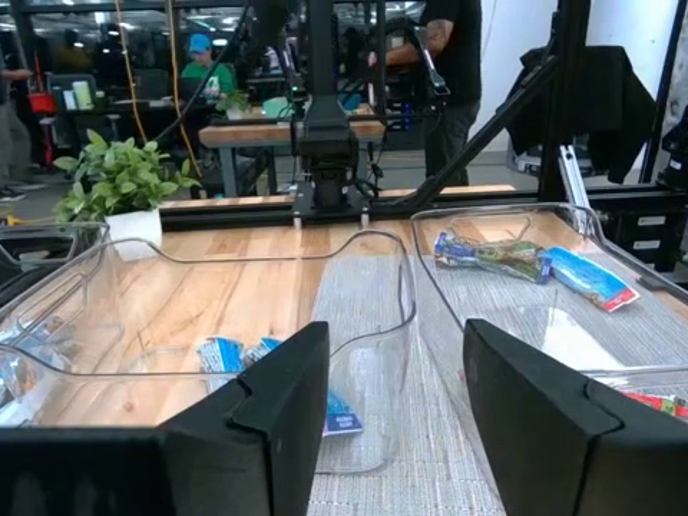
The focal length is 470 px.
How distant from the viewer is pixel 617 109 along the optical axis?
2468mm

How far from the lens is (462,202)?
0.819 m

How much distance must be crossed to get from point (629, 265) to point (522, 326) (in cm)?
21.9

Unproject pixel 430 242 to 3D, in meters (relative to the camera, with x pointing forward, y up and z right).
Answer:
(0.662, 0.022, 0.124)

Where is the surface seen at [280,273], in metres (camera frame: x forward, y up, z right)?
(0.586, -0.019, -0.080)

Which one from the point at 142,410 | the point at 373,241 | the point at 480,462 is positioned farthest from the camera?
the point at 373,241

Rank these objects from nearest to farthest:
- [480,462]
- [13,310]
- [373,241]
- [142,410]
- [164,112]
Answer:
[480,462] < [142,410] < [13,310] < [373,241] < [164,112]

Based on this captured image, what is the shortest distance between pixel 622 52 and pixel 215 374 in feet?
9.677

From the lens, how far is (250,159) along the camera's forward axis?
240.2cm

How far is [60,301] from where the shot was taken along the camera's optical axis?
0.535m

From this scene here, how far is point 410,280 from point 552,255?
17.9 centimetres

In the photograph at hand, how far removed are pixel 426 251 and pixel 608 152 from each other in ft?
8.284

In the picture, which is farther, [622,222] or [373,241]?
[622,222]

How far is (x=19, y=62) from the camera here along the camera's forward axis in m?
3.884

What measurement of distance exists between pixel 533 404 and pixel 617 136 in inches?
118.90

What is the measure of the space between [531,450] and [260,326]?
41.5 centimetres

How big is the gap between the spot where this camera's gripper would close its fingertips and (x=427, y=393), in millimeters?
276

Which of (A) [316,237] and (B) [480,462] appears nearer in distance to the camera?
(B) [480,462]

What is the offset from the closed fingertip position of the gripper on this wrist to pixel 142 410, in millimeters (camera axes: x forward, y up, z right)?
(253, -99, -170)

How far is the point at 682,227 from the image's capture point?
2.579 ft

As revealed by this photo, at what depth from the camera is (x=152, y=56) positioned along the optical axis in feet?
12.627

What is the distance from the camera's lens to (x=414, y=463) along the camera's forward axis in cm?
30.2

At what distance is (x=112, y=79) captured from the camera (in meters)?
3.881

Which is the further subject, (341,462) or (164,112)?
(164,112)

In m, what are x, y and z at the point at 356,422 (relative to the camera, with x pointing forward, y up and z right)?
(0.331, -0.117, 0.009)

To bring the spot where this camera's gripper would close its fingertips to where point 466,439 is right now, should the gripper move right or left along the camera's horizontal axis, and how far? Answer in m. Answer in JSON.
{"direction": "right", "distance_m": 0.072}

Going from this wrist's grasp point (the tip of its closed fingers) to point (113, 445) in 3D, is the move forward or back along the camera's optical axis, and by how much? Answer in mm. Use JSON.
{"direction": "back", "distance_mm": 74}
